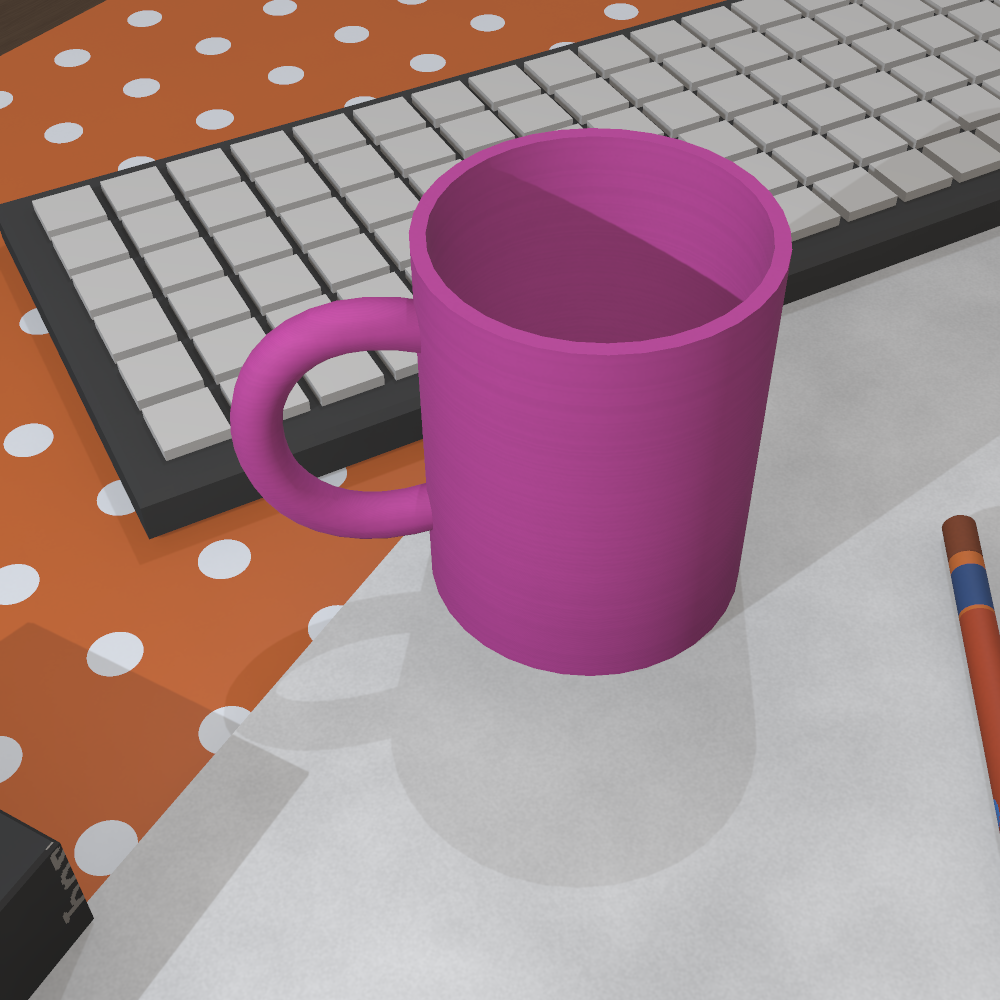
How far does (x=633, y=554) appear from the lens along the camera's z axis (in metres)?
0.266

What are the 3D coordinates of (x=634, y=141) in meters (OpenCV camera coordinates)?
(0.026, -0.069, 0.275)

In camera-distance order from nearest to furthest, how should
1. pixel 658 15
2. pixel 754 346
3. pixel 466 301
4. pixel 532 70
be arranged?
1. pixel 754 346
2. pixel 466 301
3. pixel 532 70
4. pixel 658 15

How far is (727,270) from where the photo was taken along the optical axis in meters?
0.280

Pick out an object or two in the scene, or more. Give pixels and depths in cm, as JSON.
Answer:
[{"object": "mug", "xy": [553, 437], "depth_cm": 24.5}]

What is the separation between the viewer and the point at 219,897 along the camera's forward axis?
0.259m

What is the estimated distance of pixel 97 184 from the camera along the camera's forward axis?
0.397 m

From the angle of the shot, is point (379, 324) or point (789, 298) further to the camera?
point (789, 298)

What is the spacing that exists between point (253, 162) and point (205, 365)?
0.083 meters

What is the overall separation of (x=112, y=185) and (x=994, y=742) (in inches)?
10.57

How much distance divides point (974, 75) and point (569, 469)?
0.251 metres

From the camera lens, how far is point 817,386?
1.158 ft

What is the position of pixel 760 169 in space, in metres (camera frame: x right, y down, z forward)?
(0.072, -0.091, 0.393)

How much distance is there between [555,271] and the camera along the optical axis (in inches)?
11.72

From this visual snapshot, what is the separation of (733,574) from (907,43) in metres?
0.225

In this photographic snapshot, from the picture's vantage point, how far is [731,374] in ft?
0.800

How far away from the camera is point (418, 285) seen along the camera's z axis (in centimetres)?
24.8

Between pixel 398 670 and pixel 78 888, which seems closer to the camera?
pixel 78 888
